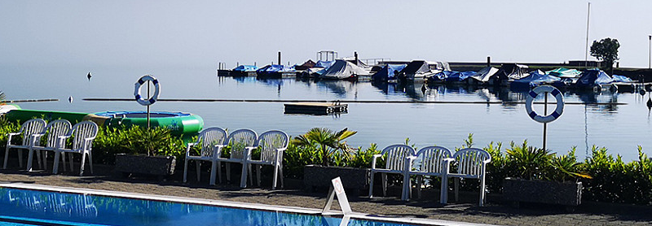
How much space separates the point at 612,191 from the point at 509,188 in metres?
1.04

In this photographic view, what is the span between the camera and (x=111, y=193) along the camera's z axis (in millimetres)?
11287

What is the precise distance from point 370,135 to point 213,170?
59.2 feet

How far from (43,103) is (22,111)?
23905 mm

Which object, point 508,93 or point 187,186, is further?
point 508,93

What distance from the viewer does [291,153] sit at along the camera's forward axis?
1231 centimetres

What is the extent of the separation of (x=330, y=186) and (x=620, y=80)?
205 feet

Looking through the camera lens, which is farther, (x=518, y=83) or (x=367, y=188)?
(x=518, y=83)

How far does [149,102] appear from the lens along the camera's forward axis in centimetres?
1550

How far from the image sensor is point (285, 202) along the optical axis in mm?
10989

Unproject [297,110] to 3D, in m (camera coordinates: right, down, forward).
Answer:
(-1.25, -0.13, 42.42)

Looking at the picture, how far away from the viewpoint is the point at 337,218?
33.6 feet

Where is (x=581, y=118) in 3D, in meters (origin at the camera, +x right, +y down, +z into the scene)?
(9.95, 0.14, 41.34)

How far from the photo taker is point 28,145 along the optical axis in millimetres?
13255

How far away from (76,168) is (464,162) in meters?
5.41

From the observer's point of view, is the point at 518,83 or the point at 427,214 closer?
the point at 427,214

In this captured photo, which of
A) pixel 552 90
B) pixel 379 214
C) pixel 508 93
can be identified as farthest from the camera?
pixel 508 93

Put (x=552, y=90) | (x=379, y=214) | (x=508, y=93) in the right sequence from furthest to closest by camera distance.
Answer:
(x=508, y=93) → (x=552, y=90) → (x=379, y=214)

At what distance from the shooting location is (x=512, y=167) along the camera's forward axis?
37.1 ft

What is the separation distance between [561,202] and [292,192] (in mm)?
2950

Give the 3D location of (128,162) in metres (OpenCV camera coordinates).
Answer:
(-2.63, 0.67, 12.86)

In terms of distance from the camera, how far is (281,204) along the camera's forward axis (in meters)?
10.9

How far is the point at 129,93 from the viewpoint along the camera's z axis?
69.0m
